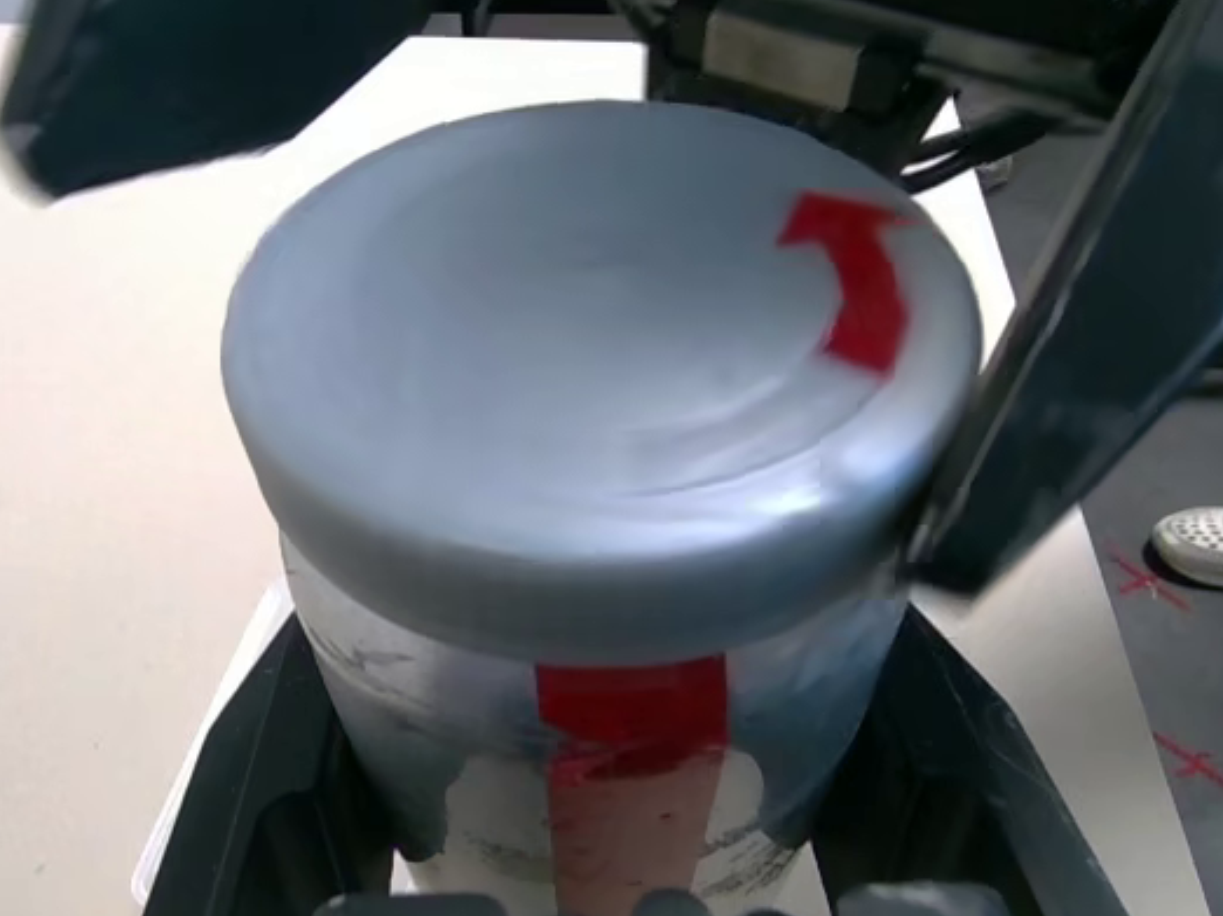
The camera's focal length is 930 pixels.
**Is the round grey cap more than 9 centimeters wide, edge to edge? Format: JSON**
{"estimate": false}

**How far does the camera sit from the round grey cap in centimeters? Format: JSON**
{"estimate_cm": 6.8}

